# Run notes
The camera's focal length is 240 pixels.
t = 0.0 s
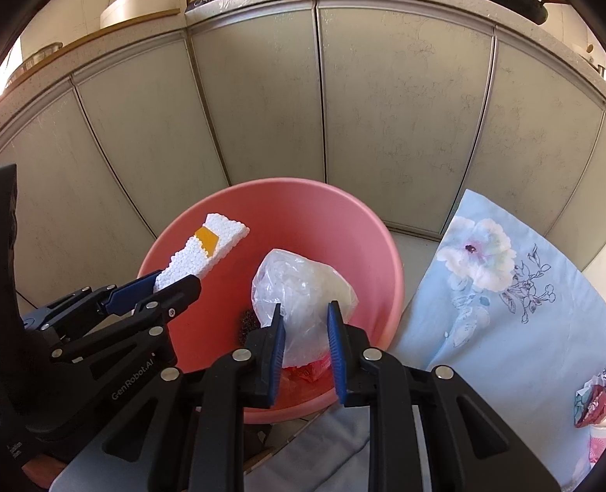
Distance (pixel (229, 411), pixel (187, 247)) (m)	0.139
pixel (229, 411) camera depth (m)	0.051
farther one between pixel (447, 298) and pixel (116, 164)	pixel (116, 164)
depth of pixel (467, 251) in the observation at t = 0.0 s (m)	0.168
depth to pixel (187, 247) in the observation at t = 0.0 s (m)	0.165
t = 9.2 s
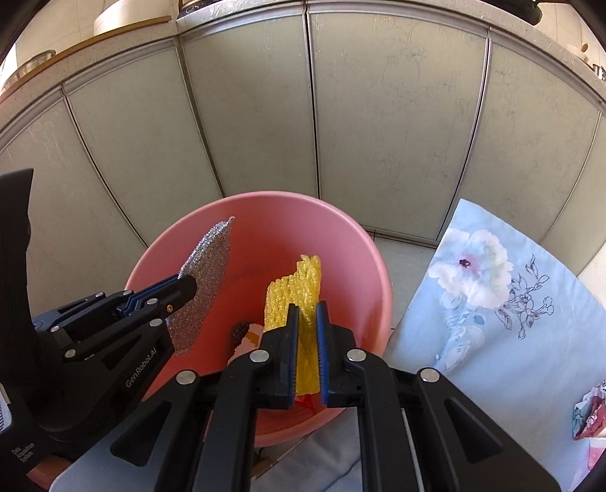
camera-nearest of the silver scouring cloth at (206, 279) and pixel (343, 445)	pixel (343, 445)
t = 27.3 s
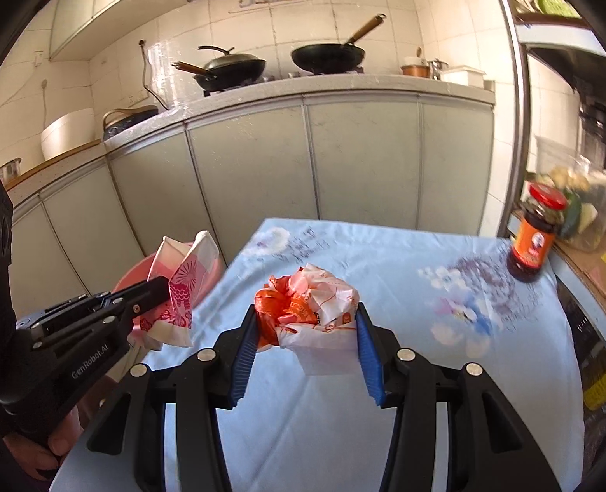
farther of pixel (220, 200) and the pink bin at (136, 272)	pixel (220, 200)
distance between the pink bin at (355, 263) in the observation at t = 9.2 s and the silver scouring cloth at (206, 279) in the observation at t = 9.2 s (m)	0.123
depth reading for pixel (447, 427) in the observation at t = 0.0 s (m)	0.042
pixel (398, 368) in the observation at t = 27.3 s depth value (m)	0.070
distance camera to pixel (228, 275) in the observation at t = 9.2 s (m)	0.293
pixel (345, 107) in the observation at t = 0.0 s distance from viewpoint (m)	0.510
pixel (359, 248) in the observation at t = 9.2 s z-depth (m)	0.188
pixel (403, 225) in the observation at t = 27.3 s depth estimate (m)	0.893
